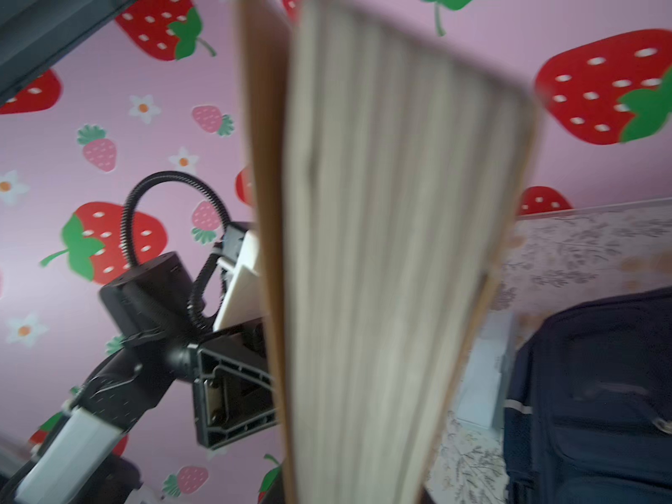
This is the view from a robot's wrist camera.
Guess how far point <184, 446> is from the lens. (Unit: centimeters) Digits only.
69.3
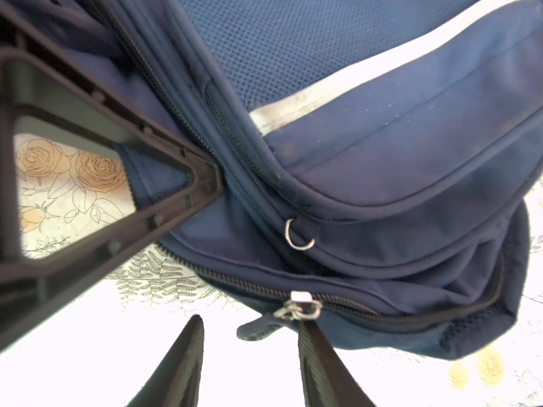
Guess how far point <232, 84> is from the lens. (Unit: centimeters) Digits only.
8.2
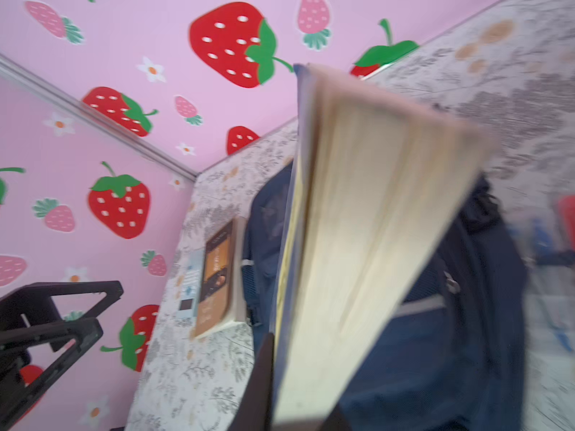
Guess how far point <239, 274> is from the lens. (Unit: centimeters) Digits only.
47.2
